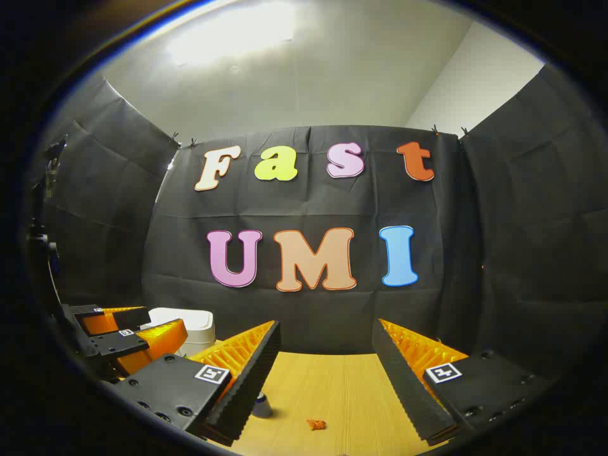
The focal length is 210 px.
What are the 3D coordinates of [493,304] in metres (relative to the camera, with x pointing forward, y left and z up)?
(0.629, -0.915, -0.394)

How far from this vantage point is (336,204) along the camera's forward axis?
3.325 feet

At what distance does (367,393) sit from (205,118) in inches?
126.98

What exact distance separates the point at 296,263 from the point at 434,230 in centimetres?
69.6

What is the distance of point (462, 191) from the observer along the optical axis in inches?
35.03

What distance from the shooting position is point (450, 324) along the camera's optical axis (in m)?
0.72

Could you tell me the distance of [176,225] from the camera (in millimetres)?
1152

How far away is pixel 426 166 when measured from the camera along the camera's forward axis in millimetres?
997

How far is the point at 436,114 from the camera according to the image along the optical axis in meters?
1.45

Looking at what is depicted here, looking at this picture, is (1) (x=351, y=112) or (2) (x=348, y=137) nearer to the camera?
(2) (x=348, y=137)

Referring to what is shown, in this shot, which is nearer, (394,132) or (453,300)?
(453,300)

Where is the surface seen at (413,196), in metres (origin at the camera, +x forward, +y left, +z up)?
(0.955, -0.551, 0.196)

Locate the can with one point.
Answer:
[261,405]

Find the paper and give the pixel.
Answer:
(316, 424)

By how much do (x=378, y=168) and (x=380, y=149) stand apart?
160mm

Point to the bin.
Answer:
(190, 324)

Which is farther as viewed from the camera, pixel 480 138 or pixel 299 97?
pixel 299 97

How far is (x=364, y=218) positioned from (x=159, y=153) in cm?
159.9

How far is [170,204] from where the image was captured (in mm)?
1229

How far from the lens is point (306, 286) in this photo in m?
0.91
